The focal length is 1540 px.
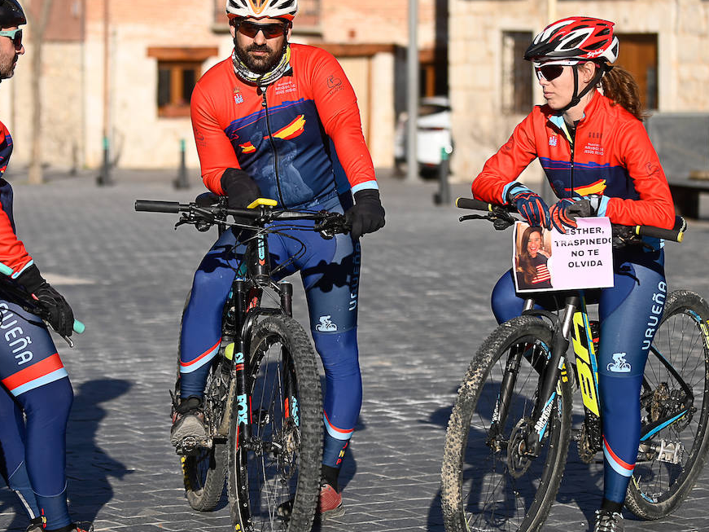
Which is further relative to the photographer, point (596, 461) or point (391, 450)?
point (391, 450)

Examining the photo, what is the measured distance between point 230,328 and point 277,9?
115cm

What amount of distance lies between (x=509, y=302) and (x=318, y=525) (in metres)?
1.10

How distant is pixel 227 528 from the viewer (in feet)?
18.8

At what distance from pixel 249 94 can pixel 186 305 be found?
0.81 m

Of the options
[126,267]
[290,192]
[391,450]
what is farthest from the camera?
[126,267]

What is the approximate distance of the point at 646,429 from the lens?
19.3 feet

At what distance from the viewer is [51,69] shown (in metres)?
37.8

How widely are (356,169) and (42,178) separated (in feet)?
82.6

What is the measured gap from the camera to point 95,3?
1426 inches

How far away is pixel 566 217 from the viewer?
524 cm

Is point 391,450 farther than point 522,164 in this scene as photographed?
Yes

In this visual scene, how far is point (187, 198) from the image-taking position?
80.6 feet

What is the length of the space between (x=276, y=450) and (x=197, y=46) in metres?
32.4

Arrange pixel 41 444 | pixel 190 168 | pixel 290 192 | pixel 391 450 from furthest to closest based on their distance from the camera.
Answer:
pixel 190 168 → pixel 391 450 → pixel 290 192 → pixel 41 444

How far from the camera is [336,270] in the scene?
19.0 ft

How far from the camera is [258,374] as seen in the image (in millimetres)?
5166

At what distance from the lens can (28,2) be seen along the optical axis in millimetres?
38653

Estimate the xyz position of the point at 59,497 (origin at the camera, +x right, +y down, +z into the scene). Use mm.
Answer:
(-962, 756, 4987)

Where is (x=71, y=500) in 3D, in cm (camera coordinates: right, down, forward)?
(-111, 92, 600)

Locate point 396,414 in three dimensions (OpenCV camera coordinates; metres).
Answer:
(0.21, 0.75, 7.82)

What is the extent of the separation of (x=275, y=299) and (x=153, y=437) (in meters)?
1.97

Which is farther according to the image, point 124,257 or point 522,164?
point 124,257
